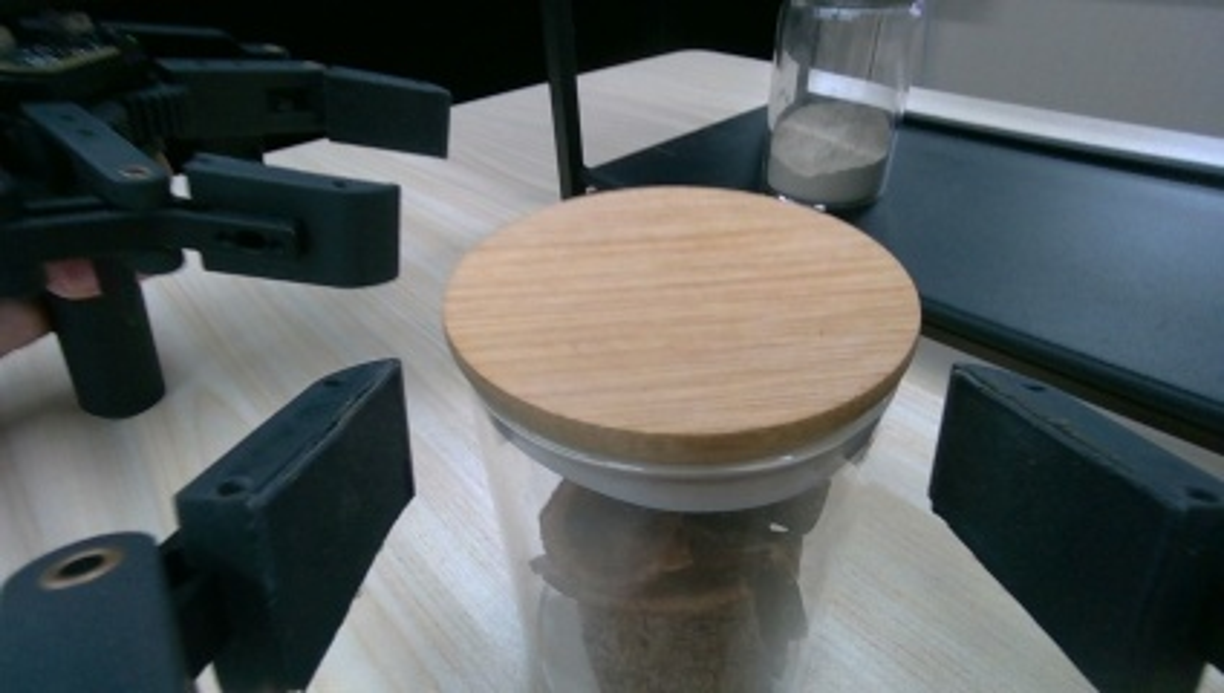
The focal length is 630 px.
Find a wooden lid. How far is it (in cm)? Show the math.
Location: (682, 321)
Opposite edges: (446, 326), (916, 326)
Span in pixels = 916 − 446 = 470 px
True span ≈ 6.1 cm
Distance = focal length × true span / span in pixels = 630 × 6.1 / 470 = 8.2 cm
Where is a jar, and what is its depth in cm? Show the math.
Location: (847, 41)
Opposite edges: (769, 92), (901, 107)
Span in pixels = √((901 − 769)² + (107 − 92)²) = 133 px
True span ≈ 5.6 cm
Distance = focal length × true span / span in pixels = 630 × 5.6 / 133 = 26.5 cm
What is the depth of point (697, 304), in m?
0.086
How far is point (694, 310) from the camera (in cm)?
8.5
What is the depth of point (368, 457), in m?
0.082
